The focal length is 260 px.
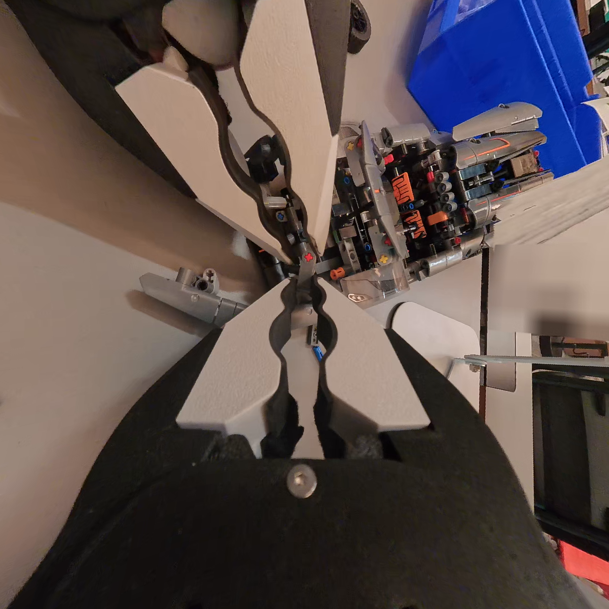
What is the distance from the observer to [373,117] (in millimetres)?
256

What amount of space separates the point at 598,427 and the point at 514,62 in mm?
1112

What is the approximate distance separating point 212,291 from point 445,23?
1.113 feet

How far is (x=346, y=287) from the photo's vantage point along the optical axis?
167mm

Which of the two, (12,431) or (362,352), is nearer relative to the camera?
(362,352)

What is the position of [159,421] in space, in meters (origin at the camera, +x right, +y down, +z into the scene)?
(-0.036, 0.029, 0.064)

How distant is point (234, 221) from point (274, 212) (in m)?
0.053

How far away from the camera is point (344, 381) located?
0.244ft

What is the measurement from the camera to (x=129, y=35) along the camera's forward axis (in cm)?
8.0

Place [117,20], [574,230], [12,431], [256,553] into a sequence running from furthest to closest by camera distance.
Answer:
[574,230], [12,431], [117,20], [256,553]

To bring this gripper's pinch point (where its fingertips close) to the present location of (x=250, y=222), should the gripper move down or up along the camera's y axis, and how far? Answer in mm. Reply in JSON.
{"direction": "up", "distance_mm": 24}

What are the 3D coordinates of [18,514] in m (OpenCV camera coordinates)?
(-0.119, 0.087, 0.106)

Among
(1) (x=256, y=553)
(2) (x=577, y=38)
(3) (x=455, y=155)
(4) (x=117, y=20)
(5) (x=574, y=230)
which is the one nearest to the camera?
(1) (x=256, y=553)

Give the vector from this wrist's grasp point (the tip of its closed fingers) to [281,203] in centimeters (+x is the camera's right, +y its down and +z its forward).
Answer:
(-1.5, -4.9, 0.9)

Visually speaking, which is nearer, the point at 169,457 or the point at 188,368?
the point at 169,457

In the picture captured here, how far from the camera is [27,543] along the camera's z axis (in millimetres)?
107

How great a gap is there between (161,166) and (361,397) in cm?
11.1

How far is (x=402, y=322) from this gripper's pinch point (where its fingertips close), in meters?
0.137

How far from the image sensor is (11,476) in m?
0.106

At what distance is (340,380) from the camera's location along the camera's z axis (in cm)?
7.5

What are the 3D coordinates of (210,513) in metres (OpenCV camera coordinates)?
(-0.017, 0.037, 0.045)

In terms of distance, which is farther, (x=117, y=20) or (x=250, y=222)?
(x=250, y=222)

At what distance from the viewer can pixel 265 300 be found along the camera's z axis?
110 mm

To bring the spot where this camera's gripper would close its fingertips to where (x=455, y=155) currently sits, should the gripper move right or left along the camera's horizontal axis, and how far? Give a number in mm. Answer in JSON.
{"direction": "right", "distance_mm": 121}

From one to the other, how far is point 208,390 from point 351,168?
0.142m

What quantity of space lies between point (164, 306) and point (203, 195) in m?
0.067

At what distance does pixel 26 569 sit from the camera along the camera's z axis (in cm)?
10.6
